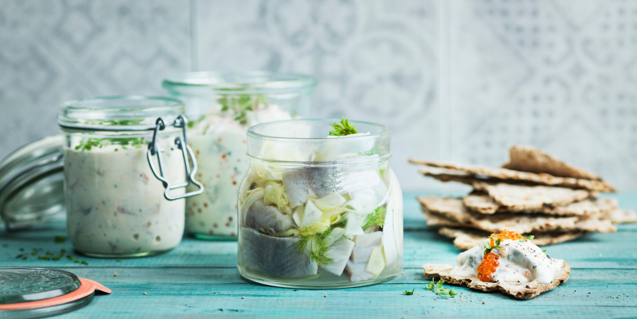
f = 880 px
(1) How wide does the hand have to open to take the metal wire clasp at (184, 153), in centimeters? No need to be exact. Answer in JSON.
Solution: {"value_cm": 3}
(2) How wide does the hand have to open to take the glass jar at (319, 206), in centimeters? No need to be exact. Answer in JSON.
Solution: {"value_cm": 9}
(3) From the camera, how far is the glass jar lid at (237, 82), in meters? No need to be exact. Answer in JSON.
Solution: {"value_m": 0.61}
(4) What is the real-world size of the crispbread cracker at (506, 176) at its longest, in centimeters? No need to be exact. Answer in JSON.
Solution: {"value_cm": 13}
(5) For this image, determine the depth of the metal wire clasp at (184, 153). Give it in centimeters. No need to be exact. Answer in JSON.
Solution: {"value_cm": 52}
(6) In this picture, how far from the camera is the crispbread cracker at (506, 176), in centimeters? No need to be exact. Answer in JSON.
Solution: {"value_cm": 57}
